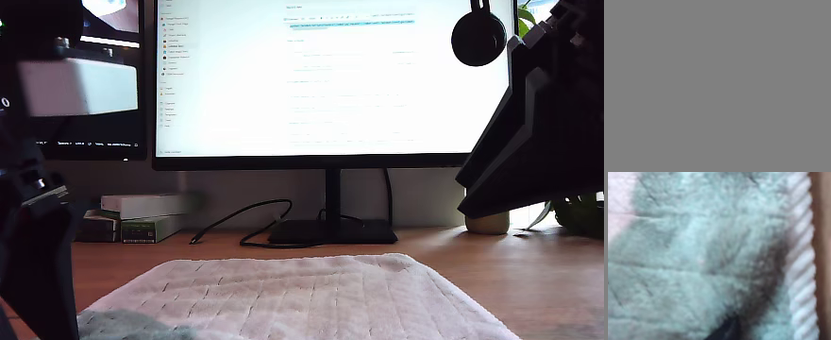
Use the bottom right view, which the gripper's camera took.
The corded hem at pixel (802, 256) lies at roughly 5.0 inches from the camera.
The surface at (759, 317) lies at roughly 5.2 inches from the camera.
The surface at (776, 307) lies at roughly 5.1 inches from the camera.
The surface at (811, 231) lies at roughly 5.0 inches from the camera.
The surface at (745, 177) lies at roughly 5.2 inches from the camera.
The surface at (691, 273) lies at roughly 5.5 inches from the camera.
